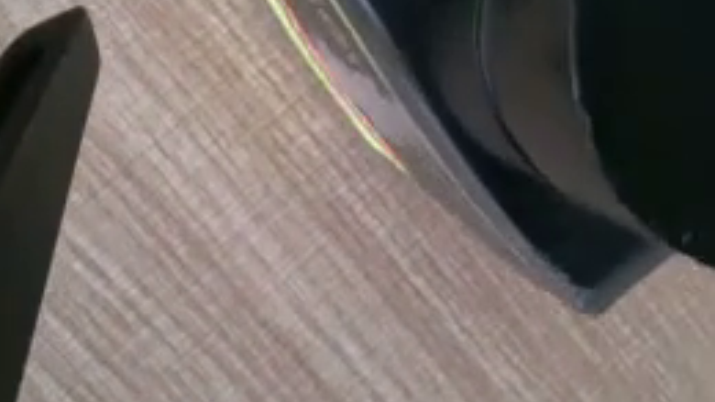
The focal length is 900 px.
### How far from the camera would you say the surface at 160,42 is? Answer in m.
Approximately 0.175 m.

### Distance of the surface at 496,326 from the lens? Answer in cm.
Approximately 20.4 cm.

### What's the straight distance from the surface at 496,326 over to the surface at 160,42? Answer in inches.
Approximately 3.7 in.

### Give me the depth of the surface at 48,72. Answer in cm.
Approximately 10.6 cm.

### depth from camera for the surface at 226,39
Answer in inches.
Approximately 7.0 in.

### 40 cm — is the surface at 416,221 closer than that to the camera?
Yep.

